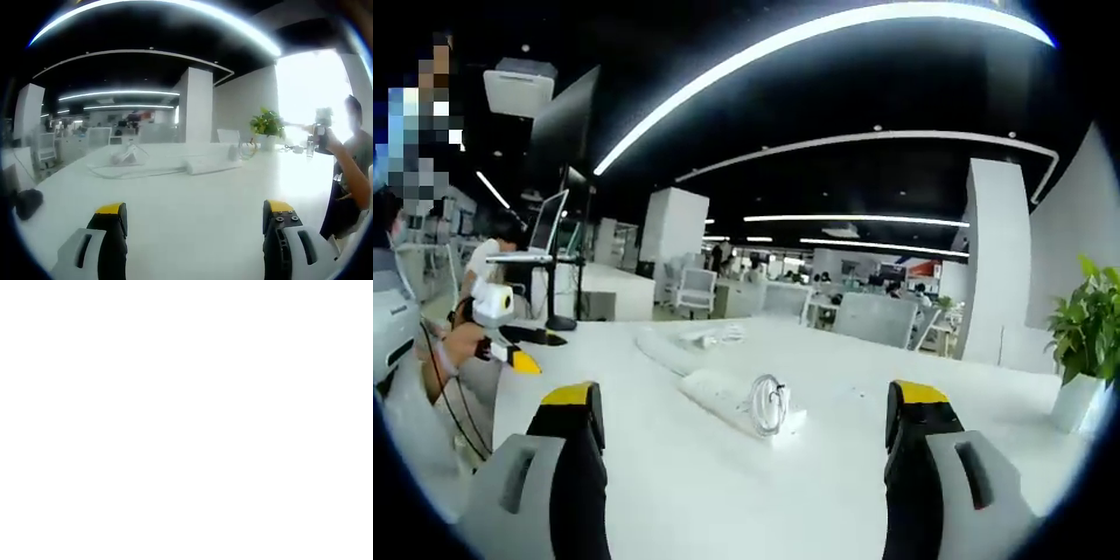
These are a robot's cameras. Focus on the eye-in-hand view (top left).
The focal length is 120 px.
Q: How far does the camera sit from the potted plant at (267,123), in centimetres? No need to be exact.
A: About 81 centimetres.
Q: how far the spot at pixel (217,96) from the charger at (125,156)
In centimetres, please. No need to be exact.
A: About 326 centimetres.
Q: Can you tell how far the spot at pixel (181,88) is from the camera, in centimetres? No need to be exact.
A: About 303 centimetres.
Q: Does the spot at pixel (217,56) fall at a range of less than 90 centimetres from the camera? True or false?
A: False.
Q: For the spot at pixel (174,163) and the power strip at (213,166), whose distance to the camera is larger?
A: The spot at pixel (174,163).
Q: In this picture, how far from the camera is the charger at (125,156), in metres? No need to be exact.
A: About 0.40 metres.
